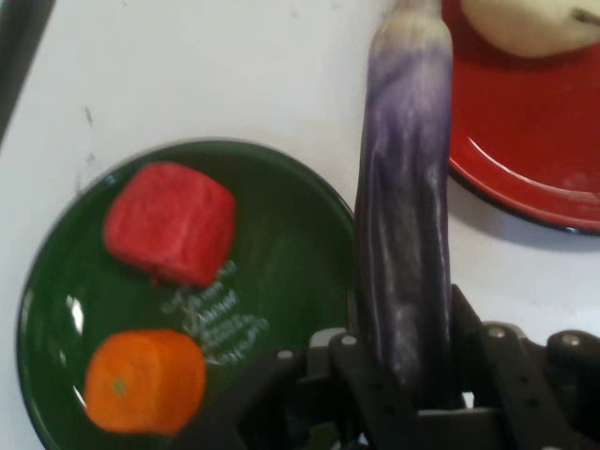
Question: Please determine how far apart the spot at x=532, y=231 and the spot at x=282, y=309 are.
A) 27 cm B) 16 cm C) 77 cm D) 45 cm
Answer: B) 16 cm

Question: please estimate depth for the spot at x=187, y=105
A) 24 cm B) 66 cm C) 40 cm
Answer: C) 40 cm

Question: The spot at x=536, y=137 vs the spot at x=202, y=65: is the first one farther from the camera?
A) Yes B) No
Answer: B) No

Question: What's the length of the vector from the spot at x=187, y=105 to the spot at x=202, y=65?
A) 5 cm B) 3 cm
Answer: B) 3 cm

